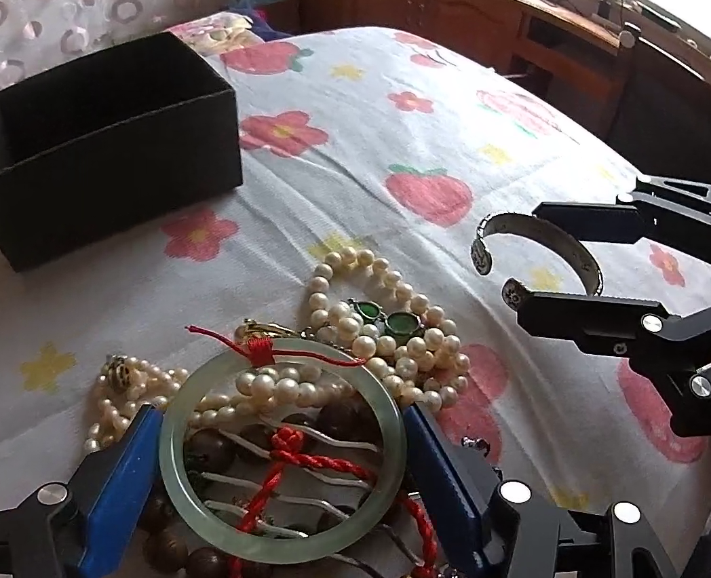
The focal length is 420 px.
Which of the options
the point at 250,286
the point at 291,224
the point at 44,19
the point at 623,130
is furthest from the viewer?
the point at 44,19

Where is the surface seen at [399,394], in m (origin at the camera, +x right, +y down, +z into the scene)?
(0.014, 0.033, 0.129)

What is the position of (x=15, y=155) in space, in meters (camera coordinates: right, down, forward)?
(-0.205, -0.087, 0.184)

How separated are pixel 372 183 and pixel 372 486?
158 millimetres

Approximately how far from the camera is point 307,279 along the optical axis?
0.572ft

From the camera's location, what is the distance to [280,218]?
0.195 meters

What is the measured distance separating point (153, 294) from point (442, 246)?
13.3cm

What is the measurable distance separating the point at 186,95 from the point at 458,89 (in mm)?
222

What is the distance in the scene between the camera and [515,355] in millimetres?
165

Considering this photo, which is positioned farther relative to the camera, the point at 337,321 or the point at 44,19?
the point at 44,19

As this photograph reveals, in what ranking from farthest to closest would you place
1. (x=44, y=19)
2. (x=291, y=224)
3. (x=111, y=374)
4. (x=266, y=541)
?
(x=44, y=19) > (x=291, y=224) > (x=111, y=374) > (x=266, y=541)

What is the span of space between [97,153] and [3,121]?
4.73 inches

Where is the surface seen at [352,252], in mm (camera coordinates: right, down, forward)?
(-1, -16, 180)

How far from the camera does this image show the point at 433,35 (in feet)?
4.162

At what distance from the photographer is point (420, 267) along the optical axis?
186 mm

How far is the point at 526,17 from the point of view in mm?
995

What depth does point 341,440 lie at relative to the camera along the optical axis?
0.395 feet

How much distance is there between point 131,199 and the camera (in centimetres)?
16.8

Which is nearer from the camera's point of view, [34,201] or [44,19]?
[34,201]

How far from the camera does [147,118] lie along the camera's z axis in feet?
0.476

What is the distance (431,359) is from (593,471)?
0.278ft

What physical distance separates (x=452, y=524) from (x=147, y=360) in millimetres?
121

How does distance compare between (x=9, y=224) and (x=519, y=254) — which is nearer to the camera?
(x=9, y=224)
